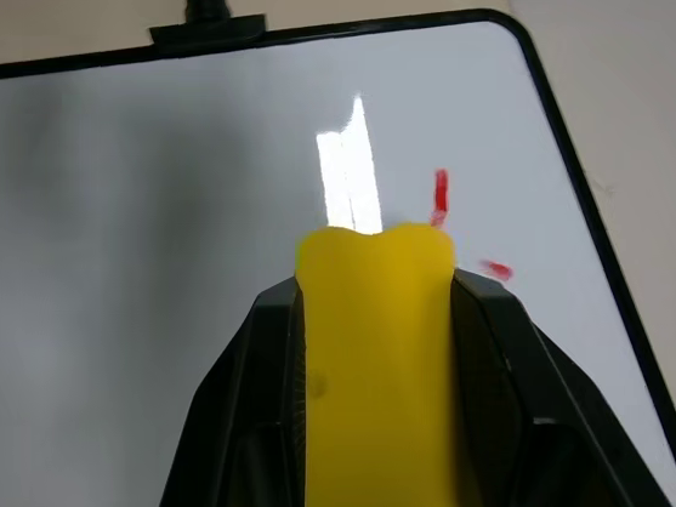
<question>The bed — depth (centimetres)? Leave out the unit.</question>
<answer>No bed in this image.</answer>
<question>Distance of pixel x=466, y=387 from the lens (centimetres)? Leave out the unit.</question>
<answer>8.3</answer>
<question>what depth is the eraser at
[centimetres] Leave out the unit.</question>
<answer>8.8</answer>
